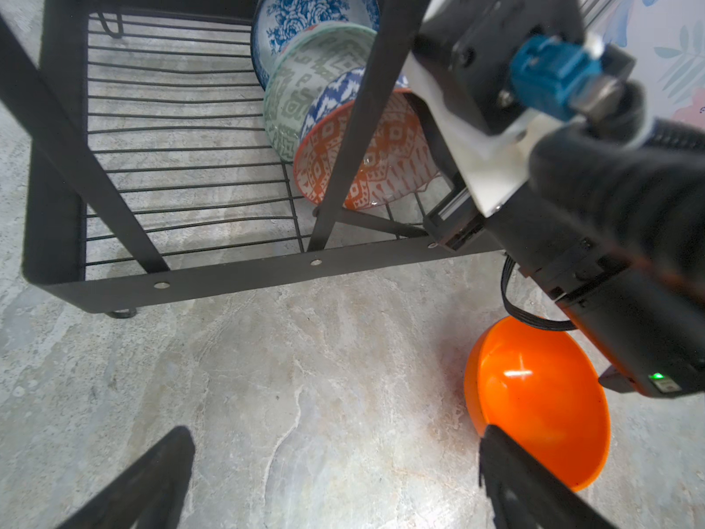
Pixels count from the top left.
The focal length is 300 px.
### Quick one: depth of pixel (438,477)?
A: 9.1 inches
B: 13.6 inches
A

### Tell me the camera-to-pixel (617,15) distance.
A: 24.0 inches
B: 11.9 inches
A

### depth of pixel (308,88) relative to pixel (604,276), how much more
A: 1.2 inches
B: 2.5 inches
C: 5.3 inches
C

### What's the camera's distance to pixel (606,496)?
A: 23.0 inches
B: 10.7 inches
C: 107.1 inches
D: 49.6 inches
B

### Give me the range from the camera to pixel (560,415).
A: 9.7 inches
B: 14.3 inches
A

